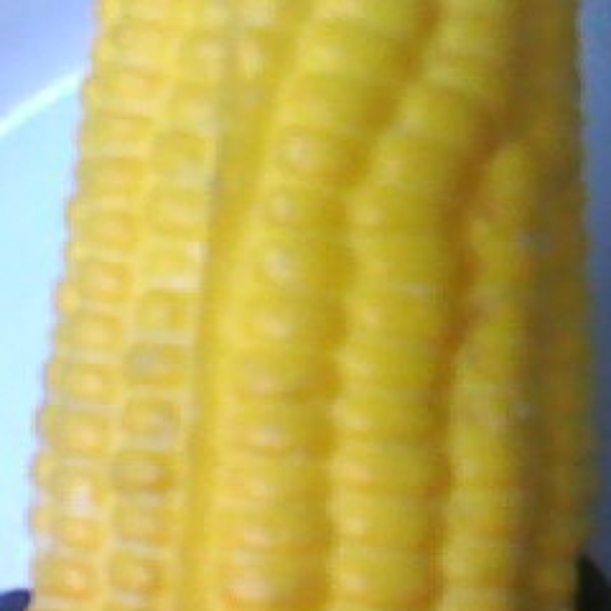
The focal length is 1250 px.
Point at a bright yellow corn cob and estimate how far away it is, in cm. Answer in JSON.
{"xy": [316, 454], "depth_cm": 9.4}
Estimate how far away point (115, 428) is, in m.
0.099
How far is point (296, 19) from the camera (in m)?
0.101
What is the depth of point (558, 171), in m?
0.108
